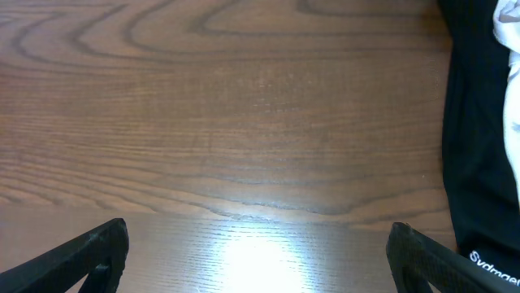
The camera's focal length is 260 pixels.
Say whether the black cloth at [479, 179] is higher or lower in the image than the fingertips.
higher

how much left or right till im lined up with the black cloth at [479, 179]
right: 21.2 centimetres

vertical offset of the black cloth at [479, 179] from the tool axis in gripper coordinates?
down: 6.2 centimetres

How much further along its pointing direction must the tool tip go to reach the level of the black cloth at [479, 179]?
around 14.4 centimetres

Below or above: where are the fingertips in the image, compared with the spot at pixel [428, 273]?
above

